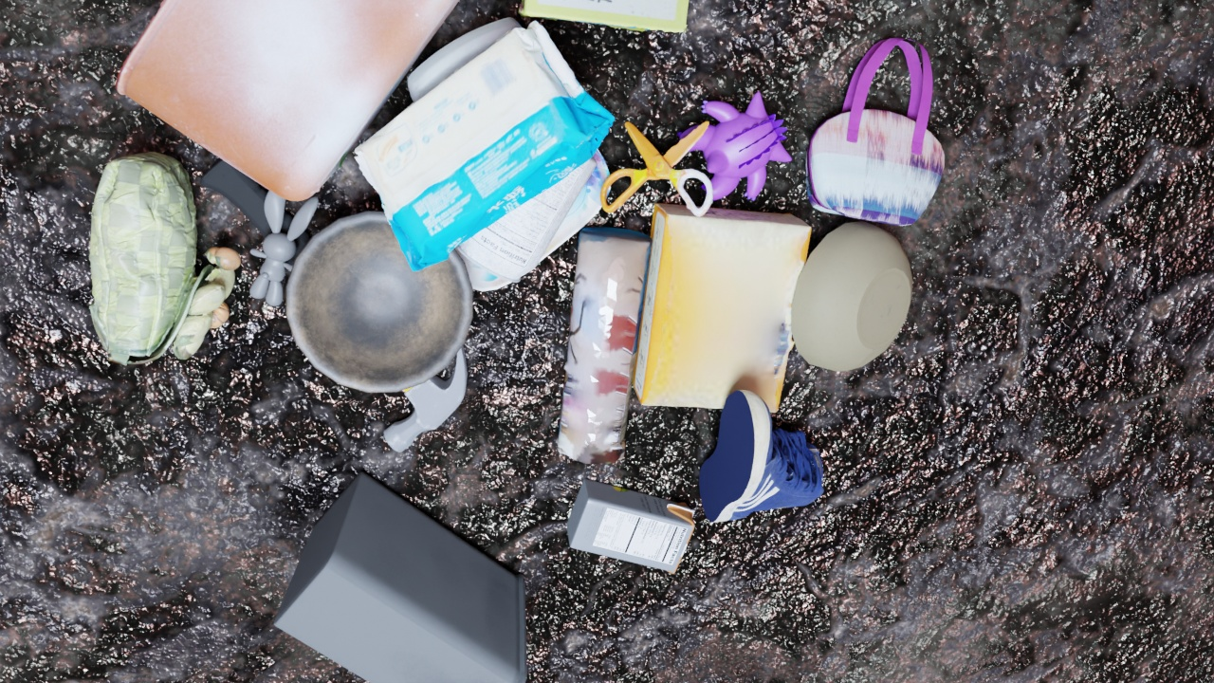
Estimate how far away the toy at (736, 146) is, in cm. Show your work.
Edge pixels: (754, 94), (754, 199)
Actual span across the view ≈ 9.9 cm
Span in pixels = 199 - 94 = 105 px
Focal length ≈ 870 px
Depth = focal length · actual span / span in pixels = 870 · 9.9 / 105 = 82.0 cm
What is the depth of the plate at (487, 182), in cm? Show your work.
Edge pixels: (401, 249), (603, 107)
Actual span across the view ≈ 23.3 cm
Span in pixels = √((603 - 401)² + (249 - 107)²) = 247 px
Depth = focal length · actual span / span in pixels = 870 · 23.3 / 247 = 82.1 cm
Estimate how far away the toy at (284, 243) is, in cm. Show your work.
Edge pixels: (311, 197), (271, 306)
Actual span across the view ≈ 10.5 cm
Span in pixels = √((311 - 271)² + (306 - 197)²) = 116 px
Depth = focal length · actual span / span in pixels = 870 · 10.5 / 116 = 78.8 cm
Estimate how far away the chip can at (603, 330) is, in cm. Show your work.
Edge pixels: (617, 227), (584, 463)
Actual span across the view ≈ 23.6 cm
Span in pixels = √((617 - 584)² + (463 - 227)²) = 238 px
Depth = focal length · actual span / span in pixels = 870 · 23.6 / 238 = 86.3 cm
